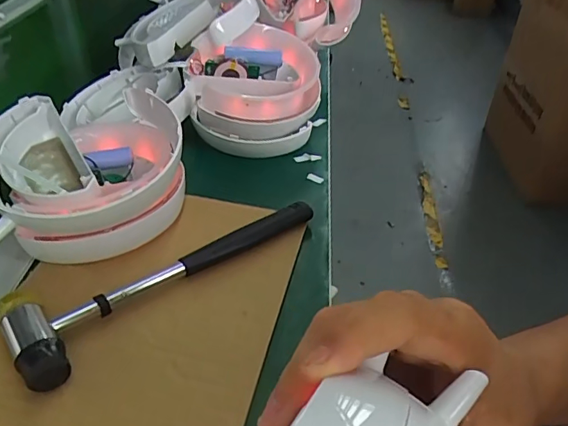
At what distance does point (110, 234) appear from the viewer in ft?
1.27

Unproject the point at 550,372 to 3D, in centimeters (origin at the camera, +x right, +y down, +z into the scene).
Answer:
(13.3, 8.0, 25.1)

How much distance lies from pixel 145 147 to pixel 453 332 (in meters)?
0.37

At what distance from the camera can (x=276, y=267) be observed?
40.6 centimetres

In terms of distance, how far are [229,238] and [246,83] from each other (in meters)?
0.23

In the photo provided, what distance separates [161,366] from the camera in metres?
0.33

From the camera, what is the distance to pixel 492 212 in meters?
1.70

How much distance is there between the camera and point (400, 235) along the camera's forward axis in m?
1.53

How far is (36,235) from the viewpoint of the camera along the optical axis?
385mm

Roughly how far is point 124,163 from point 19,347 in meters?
0.20

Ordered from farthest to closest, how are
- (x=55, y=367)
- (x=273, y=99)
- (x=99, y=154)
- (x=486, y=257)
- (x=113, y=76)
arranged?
(x=486, y=257), (x=113, y=76), (x=273, y=99), (x=99, y=154), (x=55, y=367)

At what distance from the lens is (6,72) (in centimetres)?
98.4

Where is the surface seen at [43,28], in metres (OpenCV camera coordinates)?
(-0.559, -0.429, 1.133)

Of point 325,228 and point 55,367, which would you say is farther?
point 325,228

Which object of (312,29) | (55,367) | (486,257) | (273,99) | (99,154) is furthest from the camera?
(486,257)

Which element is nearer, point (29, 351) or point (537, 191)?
point (29, 351)

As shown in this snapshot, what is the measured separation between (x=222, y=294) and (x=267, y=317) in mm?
38

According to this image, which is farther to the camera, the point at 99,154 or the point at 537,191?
the point at 537,191

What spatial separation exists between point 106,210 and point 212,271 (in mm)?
93

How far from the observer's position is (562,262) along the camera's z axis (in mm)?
1571

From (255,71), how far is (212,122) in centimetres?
8.7

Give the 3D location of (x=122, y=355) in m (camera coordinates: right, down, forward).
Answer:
(-0.111, 0.098, 0.335)

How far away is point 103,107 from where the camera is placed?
62.8cm
